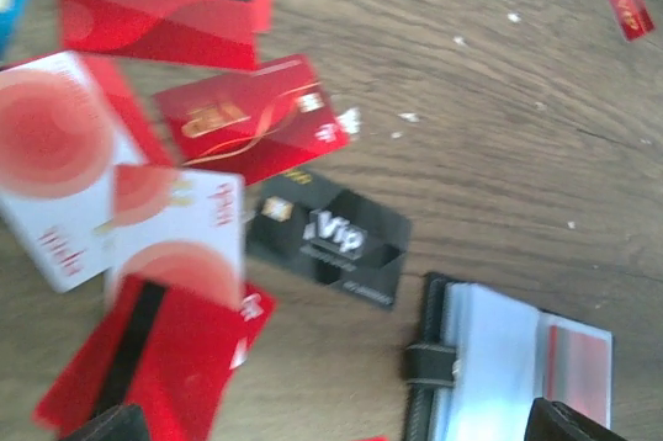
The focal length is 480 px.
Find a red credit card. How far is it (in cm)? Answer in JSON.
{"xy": [162, 9], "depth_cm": 22.0}
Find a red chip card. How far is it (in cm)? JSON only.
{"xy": [159, 354], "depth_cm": 19.4}
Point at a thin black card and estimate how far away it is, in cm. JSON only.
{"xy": [314, 228], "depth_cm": 23.8}
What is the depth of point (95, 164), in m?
0.196
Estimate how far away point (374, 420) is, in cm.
23.5
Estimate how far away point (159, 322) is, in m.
0.196
